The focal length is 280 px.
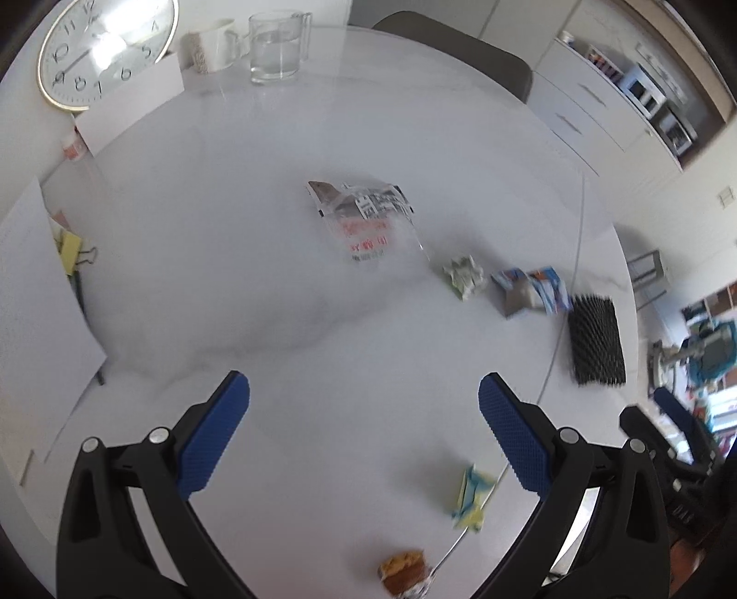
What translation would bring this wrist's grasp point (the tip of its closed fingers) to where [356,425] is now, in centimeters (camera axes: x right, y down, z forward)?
(-0.6, 6.5, 8.2)

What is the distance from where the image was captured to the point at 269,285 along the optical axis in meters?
0.236

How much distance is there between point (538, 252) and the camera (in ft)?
1.032

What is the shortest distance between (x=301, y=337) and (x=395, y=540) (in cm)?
20.1

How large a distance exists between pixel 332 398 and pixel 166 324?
16.0 cm

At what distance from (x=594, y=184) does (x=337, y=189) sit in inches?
23.53

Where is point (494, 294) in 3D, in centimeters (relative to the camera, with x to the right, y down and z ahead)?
(13.8, -0.6, 27.8)

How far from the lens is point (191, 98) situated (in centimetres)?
30.6

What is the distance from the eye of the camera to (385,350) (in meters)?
0.237

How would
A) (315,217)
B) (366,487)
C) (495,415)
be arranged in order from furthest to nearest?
(315,217) > (366,487) > (495,415)

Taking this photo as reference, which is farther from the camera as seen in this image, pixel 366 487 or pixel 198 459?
pixel 366 487

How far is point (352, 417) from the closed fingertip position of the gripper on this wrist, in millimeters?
102

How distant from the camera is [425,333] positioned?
0.249 metres

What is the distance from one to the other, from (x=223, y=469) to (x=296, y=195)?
0.264 meters

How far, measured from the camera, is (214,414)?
8.1 cm

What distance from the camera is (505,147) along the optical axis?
1.262ft

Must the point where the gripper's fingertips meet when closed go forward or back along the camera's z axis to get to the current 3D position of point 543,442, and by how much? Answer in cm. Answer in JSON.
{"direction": "back", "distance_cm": 6.8}

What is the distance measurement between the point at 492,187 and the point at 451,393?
0.272 metres

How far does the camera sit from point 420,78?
0.419 meters

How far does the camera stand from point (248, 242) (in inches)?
9.67

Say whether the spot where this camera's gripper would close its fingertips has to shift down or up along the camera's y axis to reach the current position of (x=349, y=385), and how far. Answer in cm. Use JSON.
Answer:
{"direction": "down", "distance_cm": 3.3}

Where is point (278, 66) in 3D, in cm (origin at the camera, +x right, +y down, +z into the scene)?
(-13.1, -36.3, 31.4)

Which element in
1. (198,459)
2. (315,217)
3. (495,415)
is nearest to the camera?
(198,459)

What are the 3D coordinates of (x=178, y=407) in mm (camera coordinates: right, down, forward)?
(-153, 88, 187)

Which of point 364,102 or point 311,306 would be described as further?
point 364,102

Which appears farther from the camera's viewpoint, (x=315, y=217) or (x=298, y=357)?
(x=315, y=217)

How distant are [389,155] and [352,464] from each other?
0.332 metres
